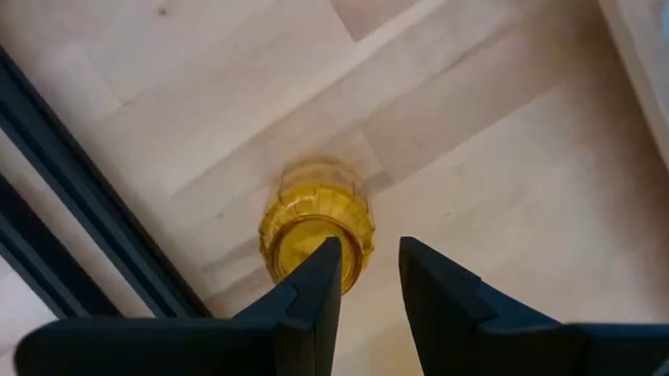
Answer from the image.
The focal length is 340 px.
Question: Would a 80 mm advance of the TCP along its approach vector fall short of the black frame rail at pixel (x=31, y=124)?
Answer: yes

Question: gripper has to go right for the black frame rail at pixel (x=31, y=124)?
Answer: no

